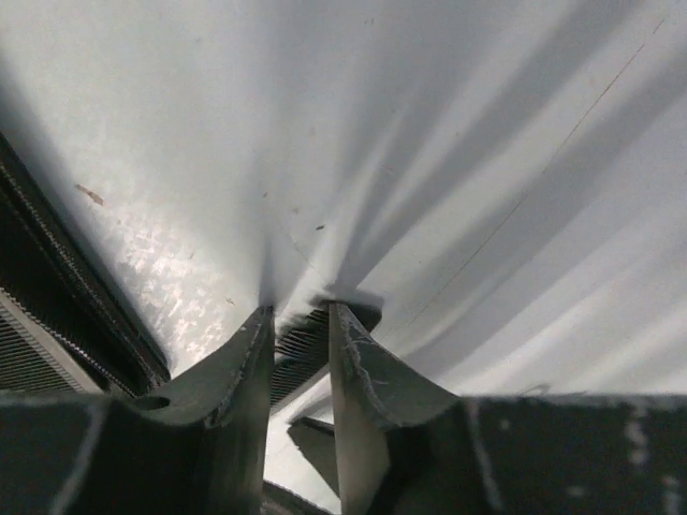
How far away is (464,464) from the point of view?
3.8 centimetres

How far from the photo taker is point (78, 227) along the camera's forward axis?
103mm

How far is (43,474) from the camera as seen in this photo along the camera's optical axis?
0.029 metres

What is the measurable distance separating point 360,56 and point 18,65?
0.065 m

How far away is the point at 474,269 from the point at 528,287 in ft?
0.110

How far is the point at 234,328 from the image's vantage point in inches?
5.88

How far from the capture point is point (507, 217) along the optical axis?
0.152 m

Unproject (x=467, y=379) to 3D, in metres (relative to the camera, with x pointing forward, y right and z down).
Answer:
(0.236, 0.061, 0.061)

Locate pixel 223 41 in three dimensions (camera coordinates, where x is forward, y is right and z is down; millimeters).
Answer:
(86, -23, -41)

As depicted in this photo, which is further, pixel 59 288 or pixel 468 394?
pixel 468 394

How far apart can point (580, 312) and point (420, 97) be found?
0.155 meters

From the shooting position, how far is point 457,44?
10.3cm

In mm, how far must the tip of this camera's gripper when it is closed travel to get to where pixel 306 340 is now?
20

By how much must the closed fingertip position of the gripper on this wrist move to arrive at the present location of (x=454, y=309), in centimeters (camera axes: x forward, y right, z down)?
(3.5, 5.7, 0.1)

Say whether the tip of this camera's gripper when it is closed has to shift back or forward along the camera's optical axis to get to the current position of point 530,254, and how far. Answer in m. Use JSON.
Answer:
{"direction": "forward", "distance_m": 0.023}

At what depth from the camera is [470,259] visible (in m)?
0.162

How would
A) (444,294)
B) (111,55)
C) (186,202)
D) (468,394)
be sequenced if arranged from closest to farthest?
(111,55)
(186,202)
(444,294)
(468,394)

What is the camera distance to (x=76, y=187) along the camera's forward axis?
96 mm

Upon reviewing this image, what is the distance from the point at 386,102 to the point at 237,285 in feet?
0.218

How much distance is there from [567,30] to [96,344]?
13.8 centimetres

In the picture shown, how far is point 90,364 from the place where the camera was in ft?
0.393

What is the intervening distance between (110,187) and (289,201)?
4.3cm

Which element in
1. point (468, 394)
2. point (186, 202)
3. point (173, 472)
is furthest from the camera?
point (468, 394)

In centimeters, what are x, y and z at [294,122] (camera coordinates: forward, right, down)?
(10.3, -1.1, -3.0)

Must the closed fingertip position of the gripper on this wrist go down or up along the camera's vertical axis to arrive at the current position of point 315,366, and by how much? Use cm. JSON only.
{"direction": "down", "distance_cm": 2.3}

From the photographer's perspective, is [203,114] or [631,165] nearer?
[203,114]
